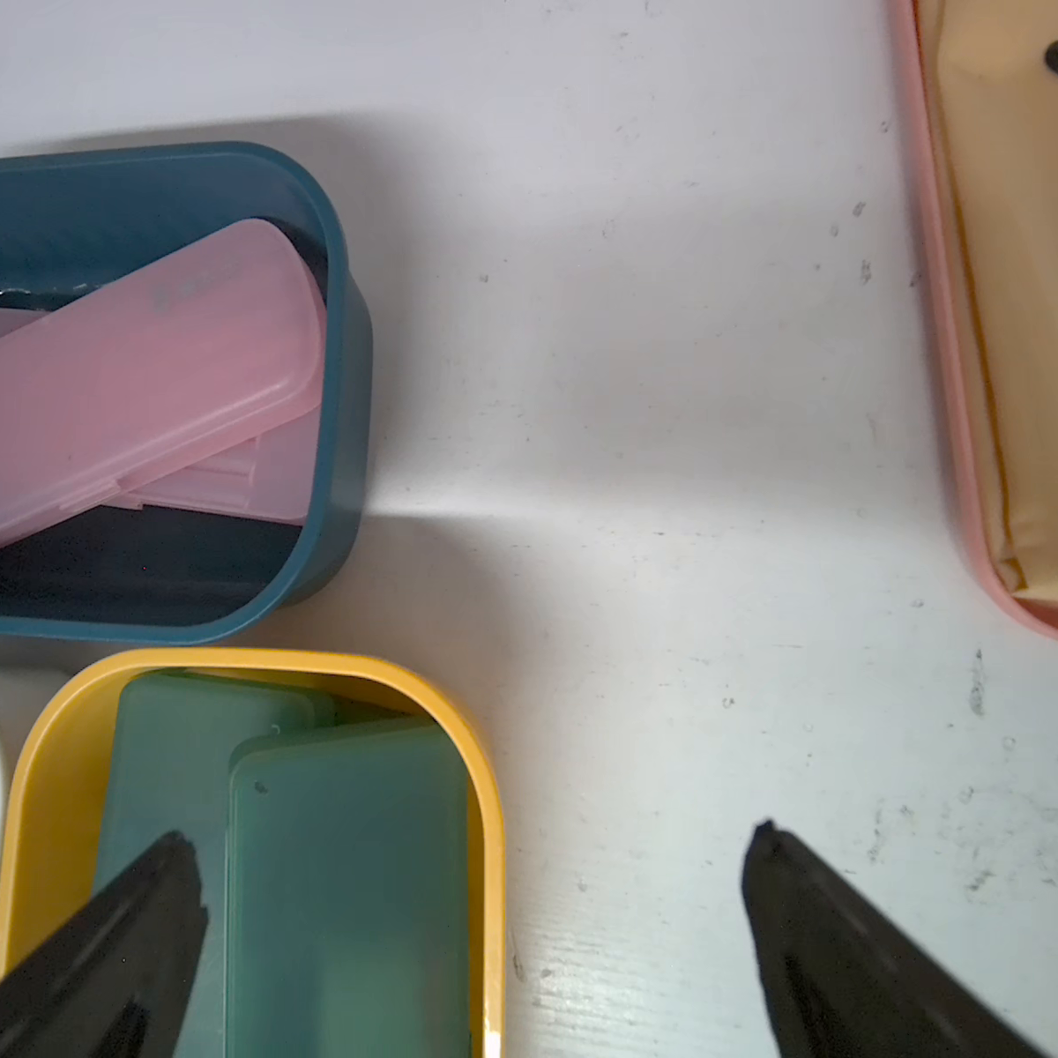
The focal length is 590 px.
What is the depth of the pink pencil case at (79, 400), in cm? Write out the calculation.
Physical size: about 7.8 cm
Opposite edges: (42, 318), (122, 494)
Size in pixels = sqrt((122 - 42)^2 + (494 - 318)^2) = 193 px
Depth = focal length * physical size / size in pixels = 590 * 7.8 / 193 = 23.8 cm
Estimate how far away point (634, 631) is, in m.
0.23
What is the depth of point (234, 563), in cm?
25.8
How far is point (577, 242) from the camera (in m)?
0.25
